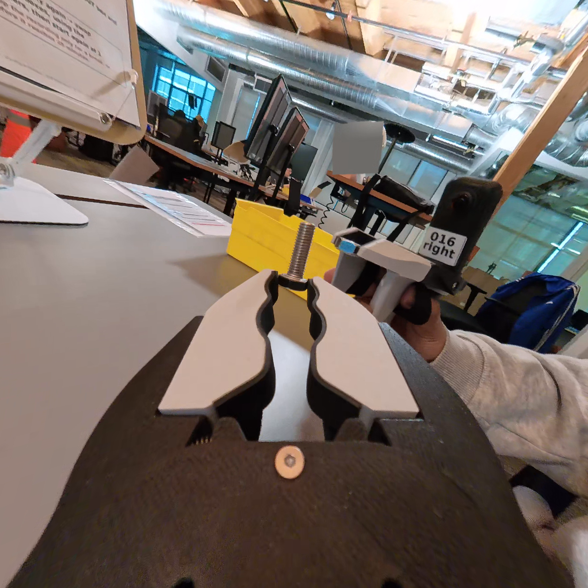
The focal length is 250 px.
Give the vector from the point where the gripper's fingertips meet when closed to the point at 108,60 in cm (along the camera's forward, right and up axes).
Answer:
(15.2, -22.2, 27.2)

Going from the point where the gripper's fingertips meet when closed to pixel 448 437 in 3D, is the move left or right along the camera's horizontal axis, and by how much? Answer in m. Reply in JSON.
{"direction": "right", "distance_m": 0.038}

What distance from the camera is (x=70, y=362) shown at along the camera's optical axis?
0.563 ft

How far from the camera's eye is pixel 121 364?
186mm

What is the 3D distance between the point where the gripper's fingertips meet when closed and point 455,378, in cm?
23.0

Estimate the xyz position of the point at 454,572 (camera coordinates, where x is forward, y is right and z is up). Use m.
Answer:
(0.038, 0.024, -0.042)

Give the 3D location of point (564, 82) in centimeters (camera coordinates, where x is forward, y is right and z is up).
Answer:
(200.0, 219.4, 171.7)

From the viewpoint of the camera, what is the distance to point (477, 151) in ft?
14.57

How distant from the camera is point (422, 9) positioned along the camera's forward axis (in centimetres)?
314.8

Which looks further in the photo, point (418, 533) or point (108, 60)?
point (108, 60)

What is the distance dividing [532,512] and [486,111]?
4713 mm

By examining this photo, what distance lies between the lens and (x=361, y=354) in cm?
7.9

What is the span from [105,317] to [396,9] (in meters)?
5.19

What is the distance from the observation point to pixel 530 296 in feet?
5.94

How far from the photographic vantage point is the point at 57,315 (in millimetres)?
199

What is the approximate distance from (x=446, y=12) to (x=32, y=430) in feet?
16.45

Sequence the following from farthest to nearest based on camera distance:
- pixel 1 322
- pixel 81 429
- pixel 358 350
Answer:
pixel 1 322 > pixel 81 429 > pixel 358 350

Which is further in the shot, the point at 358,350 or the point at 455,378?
the point at 455,378

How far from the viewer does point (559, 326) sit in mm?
1638

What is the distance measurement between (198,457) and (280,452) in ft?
0.06

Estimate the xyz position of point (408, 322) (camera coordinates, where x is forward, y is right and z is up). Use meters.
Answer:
(0.232, 0.107, -0.027)

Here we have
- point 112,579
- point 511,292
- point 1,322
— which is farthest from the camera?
point 511,292

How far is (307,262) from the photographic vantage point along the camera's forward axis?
1.360 ft

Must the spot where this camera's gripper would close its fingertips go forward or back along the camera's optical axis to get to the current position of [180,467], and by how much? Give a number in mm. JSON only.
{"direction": "back", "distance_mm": 95}

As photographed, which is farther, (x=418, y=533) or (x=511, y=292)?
(x=511, y=292)

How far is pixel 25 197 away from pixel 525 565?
20.92 inches

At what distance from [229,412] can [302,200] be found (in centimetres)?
493.9
